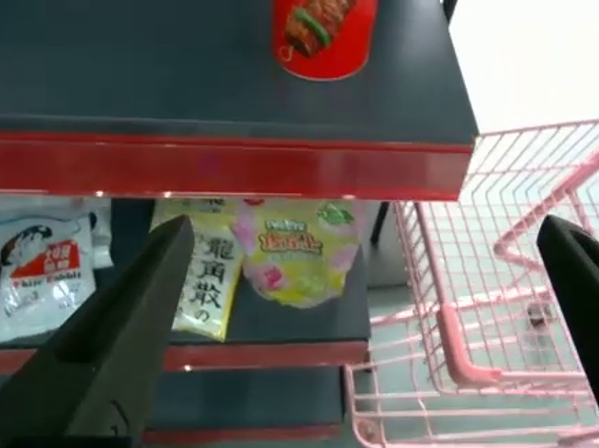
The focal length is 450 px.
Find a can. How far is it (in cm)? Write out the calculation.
Location: (322, 28)
Opposite edges: (273, 40), (369, 40)
Size in the image = 369 - 273 = 96 px
Real size ≈ 6.0 cm
Distance from the camera = focal length × real size / size in the image = 450 × 6.0 / 96 = 28.1 cm
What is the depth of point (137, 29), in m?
0.309
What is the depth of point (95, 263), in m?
0.639
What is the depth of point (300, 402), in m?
0.978
